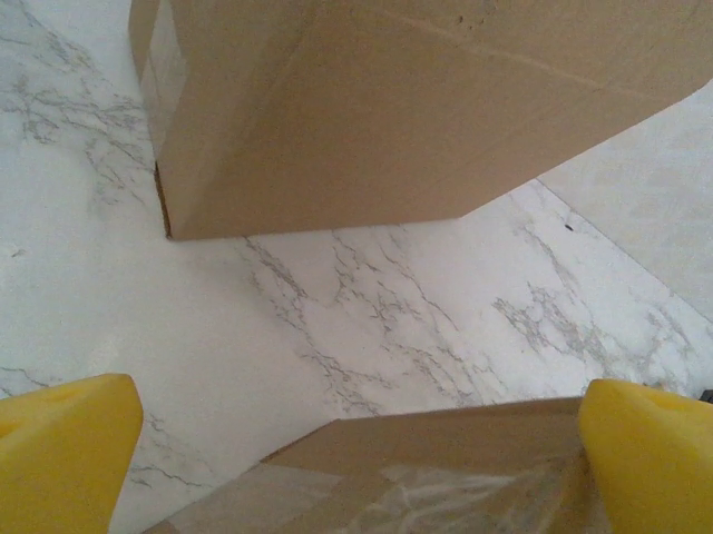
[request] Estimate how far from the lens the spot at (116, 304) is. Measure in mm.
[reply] around 202 mm
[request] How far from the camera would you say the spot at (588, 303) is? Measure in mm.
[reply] around 425 mm
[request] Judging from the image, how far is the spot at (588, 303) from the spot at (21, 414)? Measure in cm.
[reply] around 45.3 cm
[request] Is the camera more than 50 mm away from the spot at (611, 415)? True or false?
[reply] true
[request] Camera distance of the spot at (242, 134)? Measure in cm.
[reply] around 14.4 cm
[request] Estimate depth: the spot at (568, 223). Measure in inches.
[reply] around 17.9 in
